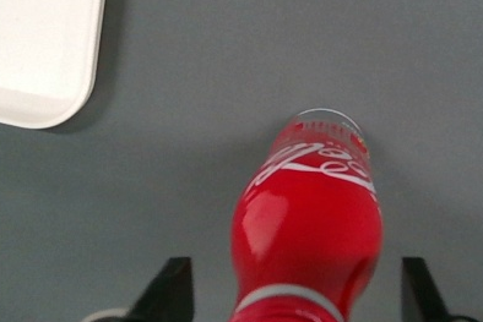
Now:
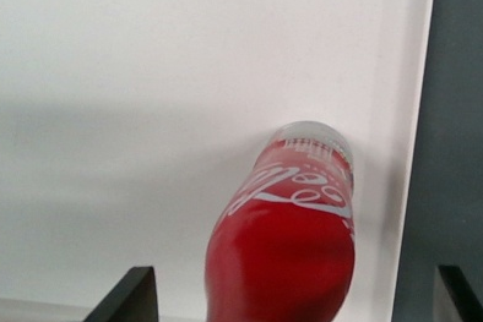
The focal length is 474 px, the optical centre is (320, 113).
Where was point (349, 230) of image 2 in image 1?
moved
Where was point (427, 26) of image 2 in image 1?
out of view
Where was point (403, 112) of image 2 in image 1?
out of view
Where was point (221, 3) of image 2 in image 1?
out of view
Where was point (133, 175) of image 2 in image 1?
out of view
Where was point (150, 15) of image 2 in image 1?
out of view
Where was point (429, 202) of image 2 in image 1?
out of view
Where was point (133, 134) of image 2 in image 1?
out of view
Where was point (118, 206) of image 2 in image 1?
out of view
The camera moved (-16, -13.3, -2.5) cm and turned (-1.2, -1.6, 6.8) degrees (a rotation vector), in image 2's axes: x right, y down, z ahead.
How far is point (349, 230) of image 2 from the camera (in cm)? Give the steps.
In image 1: it moved, so can't triangulate
Estimated depth ~ 16.5 cm
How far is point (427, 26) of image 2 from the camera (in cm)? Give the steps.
In image 1: out of view, so can't triangulate
Estimated depth ~ 24.9 cm
